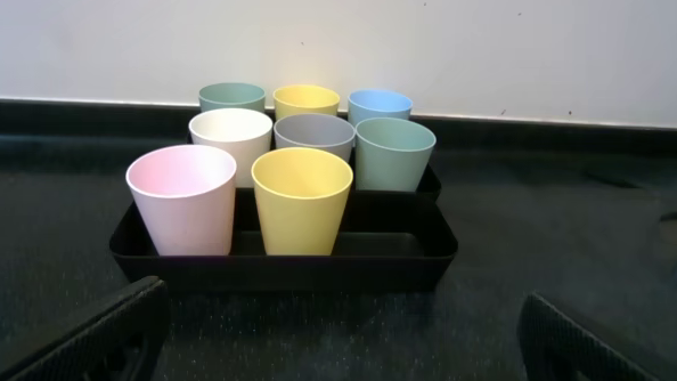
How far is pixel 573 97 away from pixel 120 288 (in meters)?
0.59

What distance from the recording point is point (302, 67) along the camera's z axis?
1.499ft

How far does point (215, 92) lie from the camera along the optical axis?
0.43m

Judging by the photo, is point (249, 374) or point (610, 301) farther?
point (610, 301)

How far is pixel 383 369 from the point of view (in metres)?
0.24

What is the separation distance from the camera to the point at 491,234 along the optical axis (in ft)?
1.24

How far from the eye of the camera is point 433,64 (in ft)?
1.55

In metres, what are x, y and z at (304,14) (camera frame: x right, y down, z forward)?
(-0.039, -0.203, 0.425)

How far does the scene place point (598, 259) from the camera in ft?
1.18

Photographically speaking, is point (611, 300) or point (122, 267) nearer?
point (122, 267)

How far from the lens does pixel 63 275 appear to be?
284 mm

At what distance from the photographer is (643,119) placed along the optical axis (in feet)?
1.80

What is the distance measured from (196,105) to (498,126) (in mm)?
407

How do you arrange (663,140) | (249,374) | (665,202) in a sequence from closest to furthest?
1. (249,374)
2. (665,202)
3. (663,140)

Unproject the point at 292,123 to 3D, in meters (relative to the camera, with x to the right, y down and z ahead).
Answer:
(-0.046, -0.066, 0.364)

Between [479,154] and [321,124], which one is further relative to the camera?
[479,154]

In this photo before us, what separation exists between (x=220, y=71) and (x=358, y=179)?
9.29 inches

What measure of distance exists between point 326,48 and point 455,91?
18.0 centimetres

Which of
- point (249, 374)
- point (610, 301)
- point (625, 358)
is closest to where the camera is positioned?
point (625, 358)

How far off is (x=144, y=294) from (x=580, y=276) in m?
0.37

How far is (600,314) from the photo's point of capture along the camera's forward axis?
0.987 feet

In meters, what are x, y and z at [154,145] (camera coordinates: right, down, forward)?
(-0.242, -0.059, 0.475)

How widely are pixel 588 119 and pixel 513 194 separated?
205 millimetres
